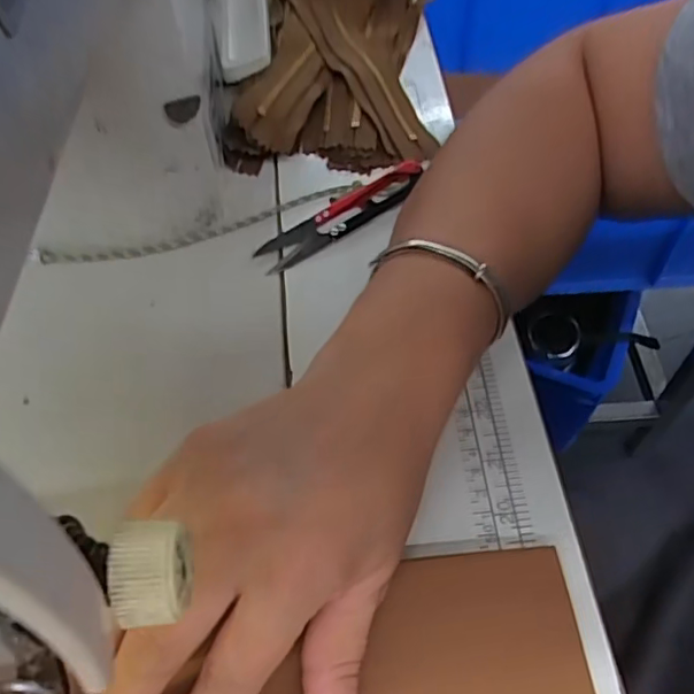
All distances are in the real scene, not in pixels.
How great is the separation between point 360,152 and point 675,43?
0.167 metres

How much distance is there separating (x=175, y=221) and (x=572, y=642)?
272 millimetres

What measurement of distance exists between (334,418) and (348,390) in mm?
15

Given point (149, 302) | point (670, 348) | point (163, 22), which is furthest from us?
point (670, 348)

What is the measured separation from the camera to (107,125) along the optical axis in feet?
1.002

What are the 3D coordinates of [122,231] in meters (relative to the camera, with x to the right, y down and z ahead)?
(-0.115, -0.057, 0.344)

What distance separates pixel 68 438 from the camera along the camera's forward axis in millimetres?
291

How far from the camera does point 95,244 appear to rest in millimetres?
346

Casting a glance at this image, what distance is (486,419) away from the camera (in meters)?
0.287

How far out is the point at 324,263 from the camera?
353 millimetres

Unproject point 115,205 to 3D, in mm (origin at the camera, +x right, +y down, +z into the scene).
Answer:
(-113, -67, 332)

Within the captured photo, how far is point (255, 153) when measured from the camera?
39.6 cm

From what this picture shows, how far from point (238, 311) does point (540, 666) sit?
219 millimetres

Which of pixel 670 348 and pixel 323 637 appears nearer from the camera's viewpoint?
pixel 323 637

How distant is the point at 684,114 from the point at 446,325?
138 millimetres

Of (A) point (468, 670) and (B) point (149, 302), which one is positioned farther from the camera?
(B) point (149, 302)

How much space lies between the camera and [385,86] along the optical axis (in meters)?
0.442

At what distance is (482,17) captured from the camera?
2.443 feet

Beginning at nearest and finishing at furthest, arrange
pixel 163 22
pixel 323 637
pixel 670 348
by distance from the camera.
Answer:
pixel 323 637 < pixel 163 22 < pixel 670 348

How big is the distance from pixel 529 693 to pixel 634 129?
0.254 metres

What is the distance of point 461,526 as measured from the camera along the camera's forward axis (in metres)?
0.257

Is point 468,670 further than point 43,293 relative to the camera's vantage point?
No

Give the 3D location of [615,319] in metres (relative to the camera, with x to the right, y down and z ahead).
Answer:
(0.347, -0.031, 0.852)
